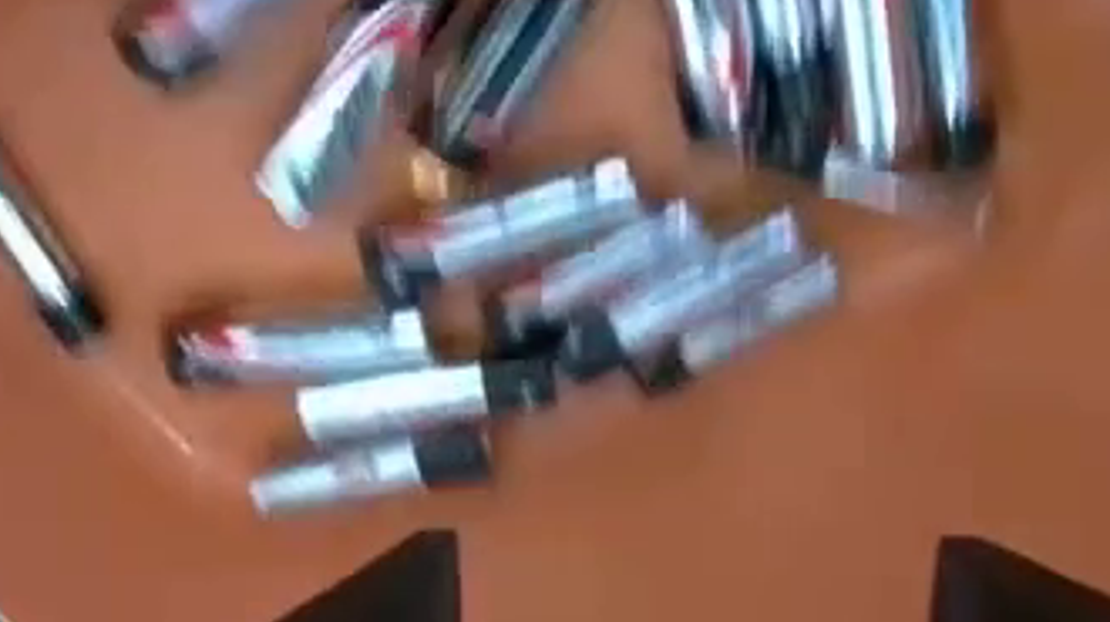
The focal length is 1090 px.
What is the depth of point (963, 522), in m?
0.16
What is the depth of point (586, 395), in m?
0.21
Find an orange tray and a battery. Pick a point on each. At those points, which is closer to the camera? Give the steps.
Orange tray: pixel (1071, 391), depth ~ 16.1 cm
Battery: pixel (412, 462), depth ~ 21.1 cm
Comparison: 16.1 < 21.1
Closer to the camera: orange tray
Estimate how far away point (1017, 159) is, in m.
0.17
